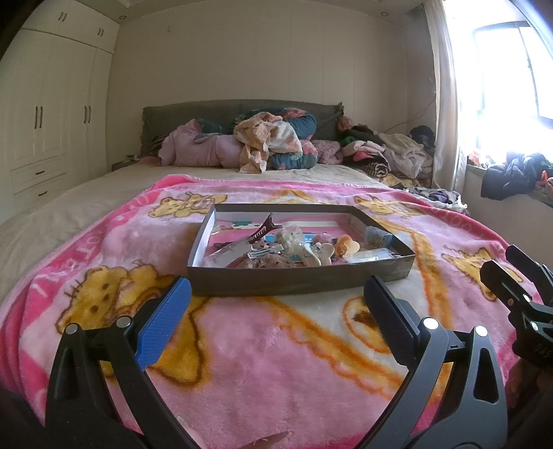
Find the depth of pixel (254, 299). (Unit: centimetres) About 22.0 centimetres
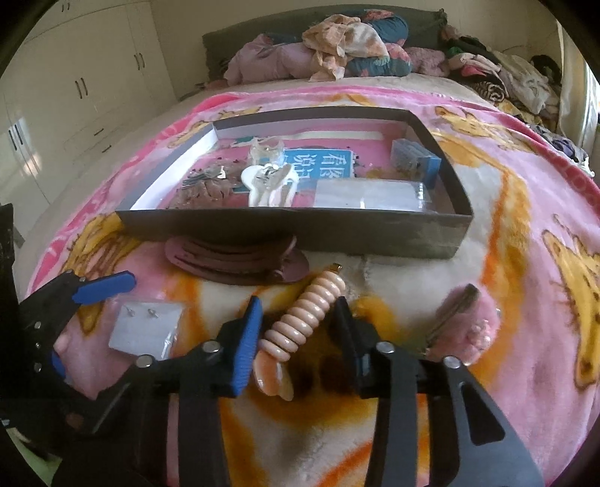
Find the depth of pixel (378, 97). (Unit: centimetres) About 41.9 centimetres
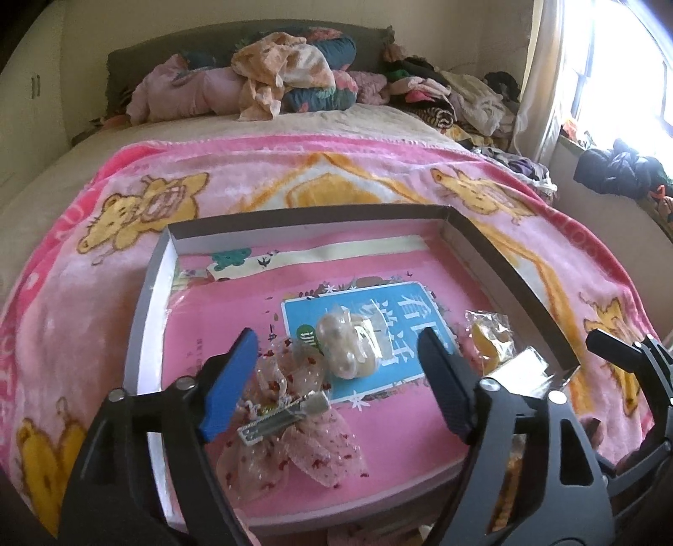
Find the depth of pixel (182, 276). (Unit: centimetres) About 19.8 centimetres
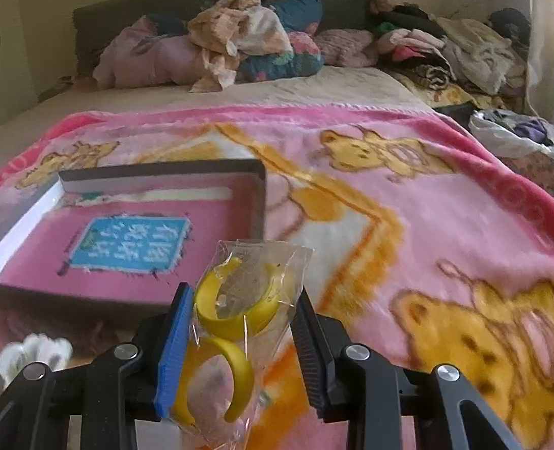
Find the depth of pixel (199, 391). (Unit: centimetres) About 10.2 centimetres
